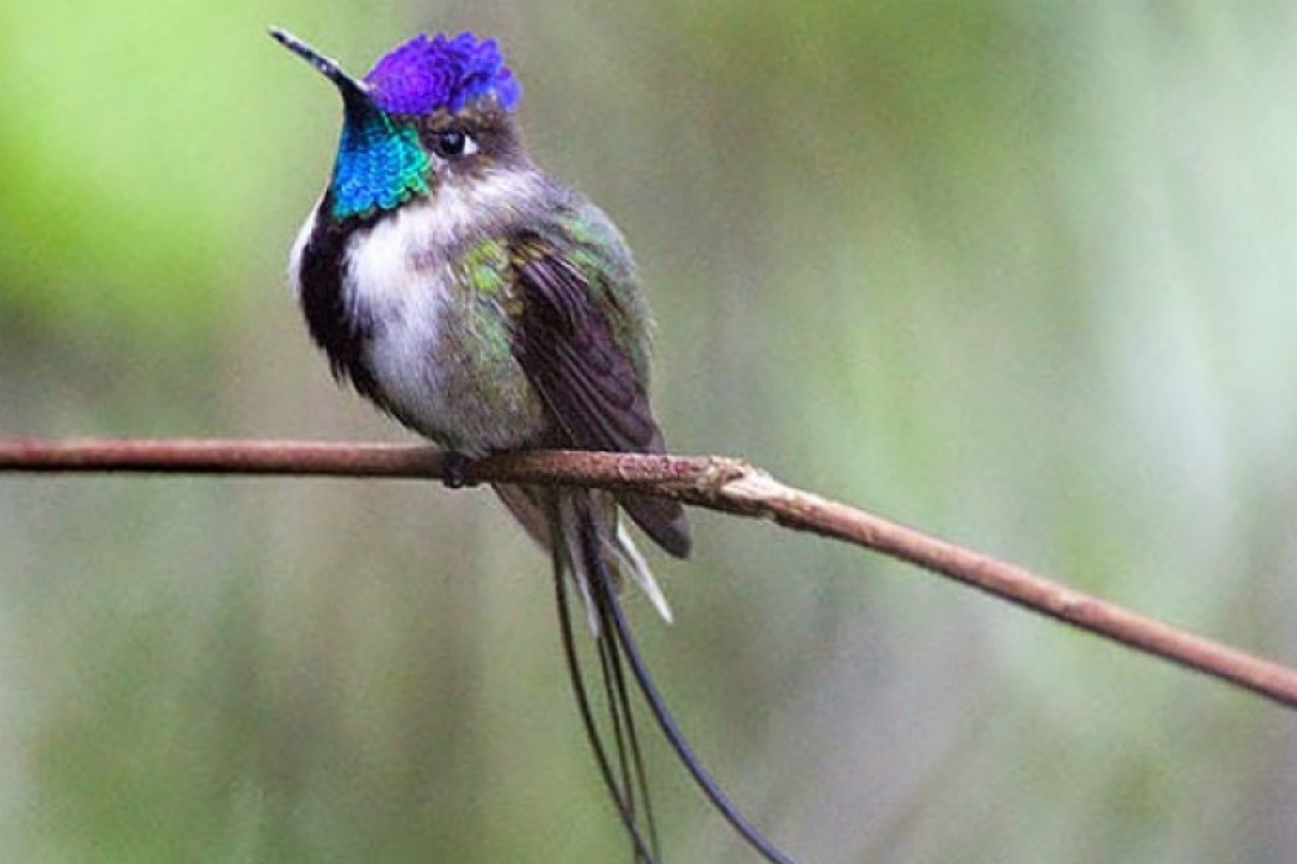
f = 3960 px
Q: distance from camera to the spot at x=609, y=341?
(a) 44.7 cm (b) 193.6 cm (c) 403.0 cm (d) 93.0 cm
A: a
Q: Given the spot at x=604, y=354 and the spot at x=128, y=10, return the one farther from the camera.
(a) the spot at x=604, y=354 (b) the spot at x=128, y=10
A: b
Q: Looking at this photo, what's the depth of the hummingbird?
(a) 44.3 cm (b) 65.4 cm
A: a
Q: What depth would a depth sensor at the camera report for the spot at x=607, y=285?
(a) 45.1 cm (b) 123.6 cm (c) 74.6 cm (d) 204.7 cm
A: a
